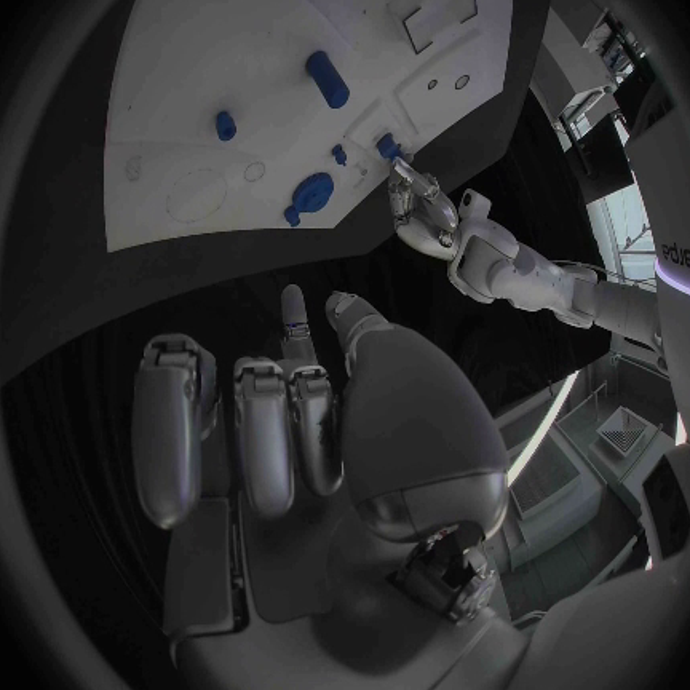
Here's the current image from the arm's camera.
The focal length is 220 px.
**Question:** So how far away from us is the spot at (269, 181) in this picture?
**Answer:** roughly 209 mm

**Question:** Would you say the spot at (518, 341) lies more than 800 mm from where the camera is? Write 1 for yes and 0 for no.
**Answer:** 1

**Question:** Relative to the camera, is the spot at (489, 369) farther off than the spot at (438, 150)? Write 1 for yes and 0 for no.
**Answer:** 1

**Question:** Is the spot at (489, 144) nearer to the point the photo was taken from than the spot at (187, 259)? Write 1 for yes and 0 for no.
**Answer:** 0

